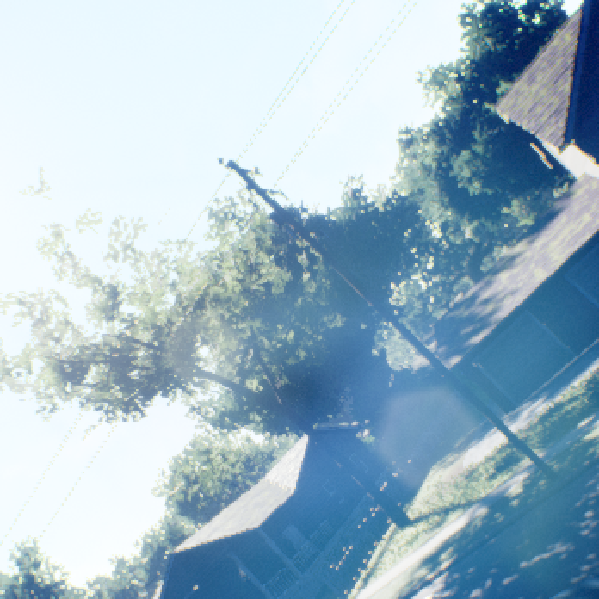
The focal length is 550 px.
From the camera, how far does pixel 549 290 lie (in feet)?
81.7

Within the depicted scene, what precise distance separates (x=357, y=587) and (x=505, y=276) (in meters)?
16.6

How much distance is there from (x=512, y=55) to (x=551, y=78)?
42.1 m

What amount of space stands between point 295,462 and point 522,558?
936 inches

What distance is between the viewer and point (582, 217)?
24.9 metres

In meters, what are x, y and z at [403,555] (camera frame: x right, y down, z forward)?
(3.80, 9.35, 18.85)

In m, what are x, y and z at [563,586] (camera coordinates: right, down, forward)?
(4.53, 4.91, 8.75)

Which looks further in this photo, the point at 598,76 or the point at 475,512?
the point at 598,76

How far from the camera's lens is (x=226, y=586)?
3402 centimetres

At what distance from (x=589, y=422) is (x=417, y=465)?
18207 millimetres

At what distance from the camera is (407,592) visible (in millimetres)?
14537

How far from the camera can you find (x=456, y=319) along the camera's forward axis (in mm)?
29541

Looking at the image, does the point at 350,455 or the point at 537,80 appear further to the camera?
the point at 350,455

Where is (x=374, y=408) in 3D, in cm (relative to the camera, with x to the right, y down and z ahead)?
(763, 1136, 5501)

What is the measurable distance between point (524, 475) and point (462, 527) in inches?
94.9

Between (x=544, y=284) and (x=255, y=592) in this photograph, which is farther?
(x=255, y=592)

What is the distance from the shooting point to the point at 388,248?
190 feet

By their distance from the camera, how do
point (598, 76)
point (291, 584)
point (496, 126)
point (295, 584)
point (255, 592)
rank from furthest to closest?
point (496, 126) > point (255, 592) > point (291, 584) > point (295, 584) > point (598, 76)

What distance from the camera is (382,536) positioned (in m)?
24.8

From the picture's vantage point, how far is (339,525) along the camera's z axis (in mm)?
30780

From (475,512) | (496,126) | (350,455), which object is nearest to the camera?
(475,512)

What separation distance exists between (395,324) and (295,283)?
37.4 m

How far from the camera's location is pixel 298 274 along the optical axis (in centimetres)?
5193
